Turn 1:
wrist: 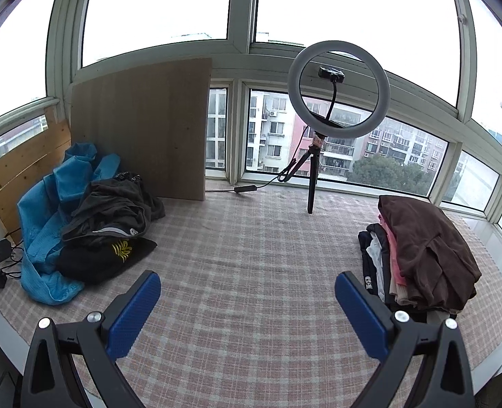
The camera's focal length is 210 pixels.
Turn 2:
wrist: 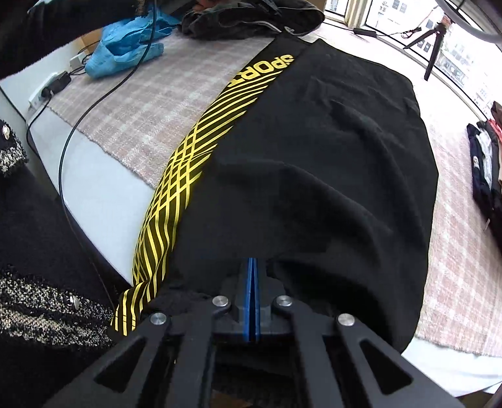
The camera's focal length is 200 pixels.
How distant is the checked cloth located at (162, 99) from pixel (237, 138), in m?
0.131m
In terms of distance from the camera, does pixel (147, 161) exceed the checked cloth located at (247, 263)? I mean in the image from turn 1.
yep
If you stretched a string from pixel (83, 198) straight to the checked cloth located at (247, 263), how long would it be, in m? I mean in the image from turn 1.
0.399m
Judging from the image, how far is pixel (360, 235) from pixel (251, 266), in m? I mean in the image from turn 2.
0.073m
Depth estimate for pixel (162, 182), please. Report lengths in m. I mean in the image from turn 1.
0.578m
